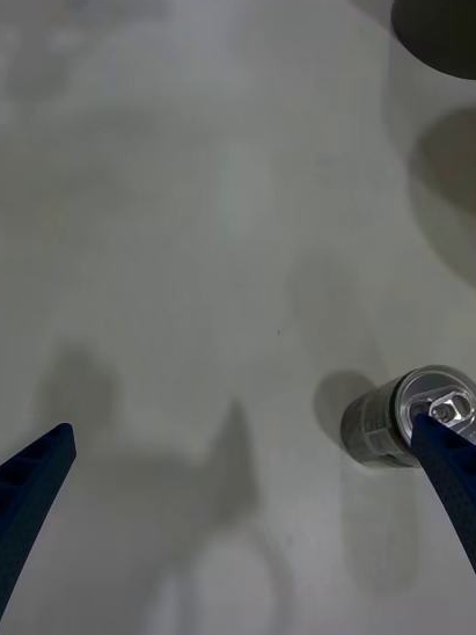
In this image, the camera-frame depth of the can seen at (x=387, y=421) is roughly 0.247 meters.
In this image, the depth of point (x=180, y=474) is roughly 0.306 meters.
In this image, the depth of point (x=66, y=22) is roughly 0.426 meters.
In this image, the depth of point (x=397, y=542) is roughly 0.308 meters.
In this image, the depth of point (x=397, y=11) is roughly 0.456 meters.
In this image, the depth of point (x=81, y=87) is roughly 0.402 meters.
